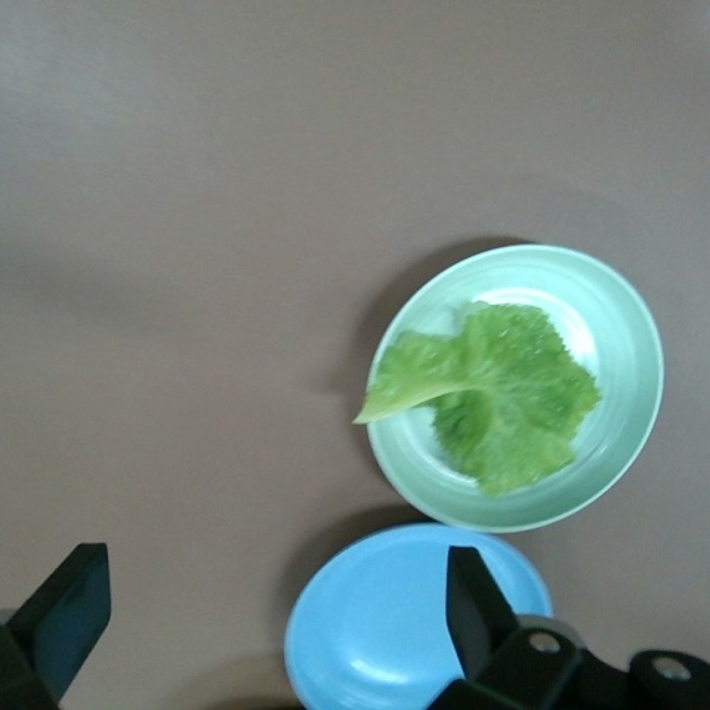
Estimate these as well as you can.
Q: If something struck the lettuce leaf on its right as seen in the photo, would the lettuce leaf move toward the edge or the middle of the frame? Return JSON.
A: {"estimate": "the middle"}
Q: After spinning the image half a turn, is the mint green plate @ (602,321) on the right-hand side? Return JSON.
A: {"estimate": "no"}
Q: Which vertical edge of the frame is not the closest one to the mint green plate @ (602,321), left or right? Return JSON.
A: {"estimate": "left"}
